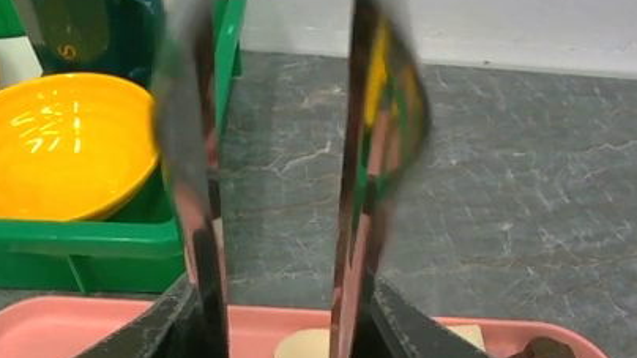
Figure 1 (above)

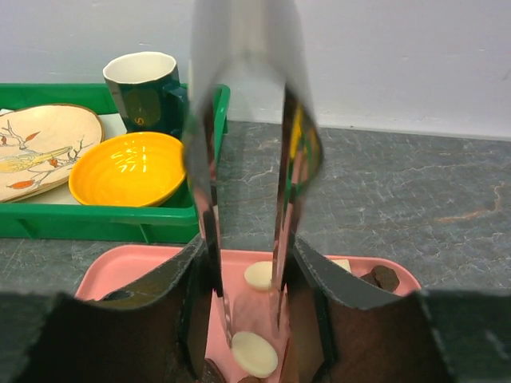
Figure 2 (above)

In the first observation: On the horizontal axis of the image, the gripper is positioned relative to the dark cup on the right.
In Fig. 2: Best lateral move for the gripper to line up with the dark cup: left.
